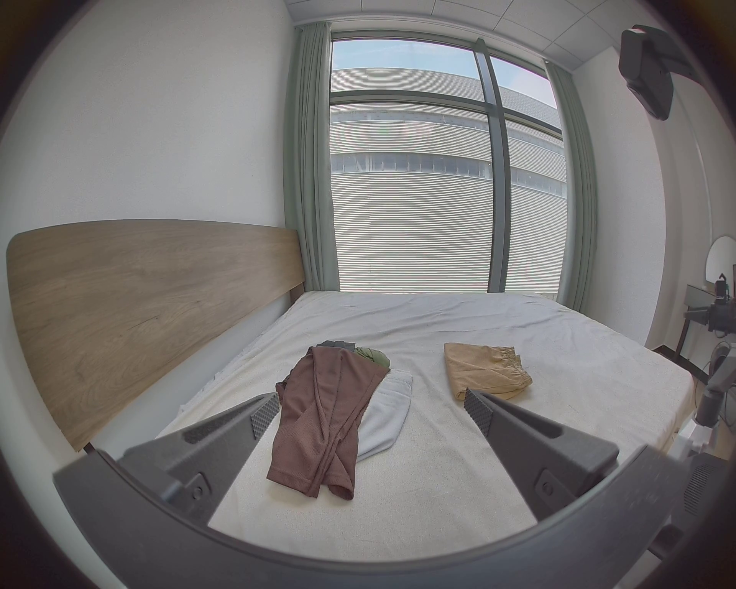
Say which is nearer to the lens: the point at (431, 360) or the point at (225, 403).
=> the point at (225, 403)
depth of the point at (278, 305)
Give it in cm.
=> roughly 114.6 centimetres
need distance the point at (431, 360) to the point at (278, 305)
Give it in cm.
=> roughly 92.6 centimetres
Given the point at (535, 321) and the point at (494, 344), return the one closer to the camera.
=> the point at (494, 344)
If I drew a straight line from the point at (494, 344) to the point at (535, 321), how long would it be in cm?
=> roughly 45.2 centimetres
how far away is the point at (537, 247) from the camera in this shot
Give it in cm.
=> roughly 139.9 centimetres
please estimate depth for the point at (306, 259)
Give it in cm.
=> roughly 143.3 centimetres
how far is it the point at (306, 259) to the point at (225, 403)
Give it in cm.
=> roughly 116.6 centimetres
